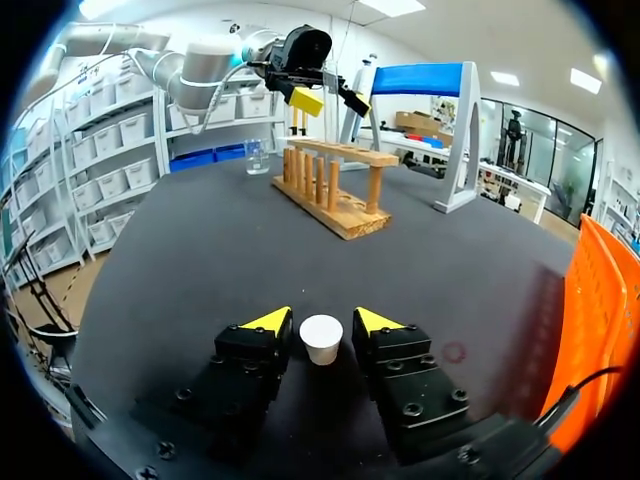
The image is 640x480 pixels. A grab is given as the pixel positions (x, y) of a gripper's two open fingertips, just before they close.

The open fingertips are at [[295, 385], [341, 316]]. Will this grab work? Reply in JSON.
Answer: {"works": true}

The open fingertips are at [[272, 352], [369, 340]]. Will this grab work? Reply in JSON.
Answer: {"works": true}

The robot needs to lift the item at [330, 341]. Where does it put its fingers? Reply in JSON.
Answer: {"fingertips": [[284, 347], [359, 347]]}

